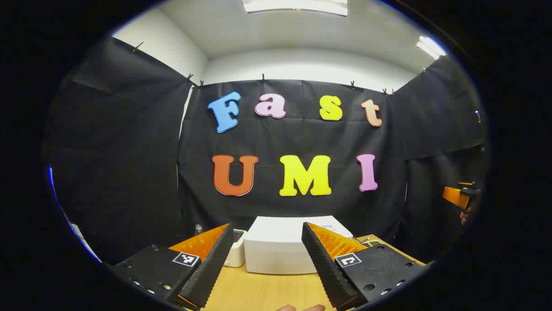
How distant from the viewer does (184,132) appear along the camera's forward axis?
916 millimetres

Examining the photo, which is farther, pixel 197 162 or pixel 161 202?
pixel 197 162

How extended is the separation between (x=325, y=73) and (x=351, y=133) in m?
0.680

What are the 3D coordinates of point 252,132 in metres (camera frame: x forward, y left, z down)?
(0.971, 0.156, -0.177)

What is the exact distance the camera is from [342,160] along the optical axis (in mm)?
940

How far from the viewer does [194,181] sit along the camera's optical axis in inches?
33.73

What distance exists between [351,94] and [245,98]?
0.890m

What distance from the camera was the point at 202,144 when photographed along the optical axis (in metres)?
0.935

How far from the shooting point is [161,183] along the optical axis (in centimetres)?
70.0

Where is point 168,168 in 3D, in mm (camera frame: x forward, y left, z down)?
(768, 701, 90)

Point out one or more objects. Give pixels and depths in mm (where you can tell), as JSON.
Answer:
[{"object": "shut white microwave oven", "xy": [283, 245], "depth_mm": 413}, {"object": "wooden table", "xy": [256, 296]}]

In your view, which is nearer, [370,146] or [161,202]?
[161,202]

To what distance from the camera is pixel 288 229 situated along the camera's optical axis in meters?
0.528

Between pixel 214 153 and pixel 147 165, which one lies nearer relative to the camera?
pixel 147 165

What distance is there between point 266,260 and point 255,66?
1.814 meters

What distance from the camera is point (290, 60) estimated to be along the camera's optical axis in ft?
4.000

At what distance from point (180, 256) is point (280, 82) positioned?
1.233 m

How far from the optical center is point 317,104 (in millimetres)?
1009
